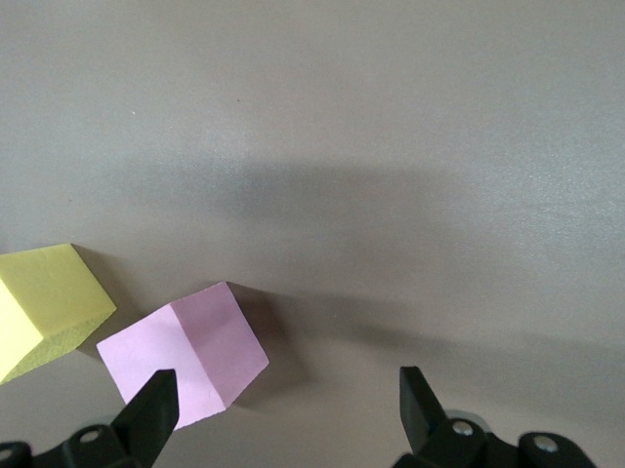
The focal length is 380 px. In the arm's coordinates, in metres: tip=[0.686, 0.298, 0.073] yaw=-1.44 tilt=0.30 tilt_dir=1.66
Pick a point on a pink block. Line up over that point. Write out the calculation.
Pink block: pixel (200, 336)
Where the gripper would land: (332, 318)
Offset right in the image ~ -0.061 m
Offset up in the image ~ 0.001 m
Image right, in the arm's axes = (cos(yaw), sin(yaw)) = (cos(-1.44), sin(-1.44)) = (0.130, -0.991)
Image up, in the arm's axes = (-sin(yaw), cos(yaw)) = (0.991, 0.130)
Move = offset right * image right + offset up * image up = -0.061 * (0.130, -0.991) + 0.001 * (0.991, 0.130) = (-0.007, 0.061) m
Goal = tip + move = (0.686, 0.298) + (-0.007, 0.061) = (0.679, 0.359) m
Length of the move = sqrt((-0.007)**2 + 0.061**2) = 0.061 m
Lined up already (within 0.02 m)? 0.061 >= 0.02, so no
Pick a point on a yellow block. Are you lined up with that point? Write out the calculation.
Yellow block: pixel (55, 302)
Where the gripper would land: (332, 318)
Offset right in the image ~ -0.174 m
Offset up in the image ~ 0.010 m
Image right, in the arm's axes = (cos(yaw), sin(yaw)) = (cos(-1.44), sin(-1.44)) = (0.130, -0.991)
Image up, in the arm's axes = (-sin(yaw), cos(yaw)) = (0.991, 0.130)
Move = offset right * image right + offset up * image up = -0.174 * (0.130, -0.991) + 0.010 * (0.991, 0.130) = (-0.013, 0.174) m
Goal = tip + move = (0.686, 0.298) + (-0.013, 0.174) = (0.673, 0.472) m
Length of the move = sqrt((-0.013)**2 + 0.174**2) = 0.174 m
Lined up (within 0.02 m)? 0.174 >= 0.02, so no
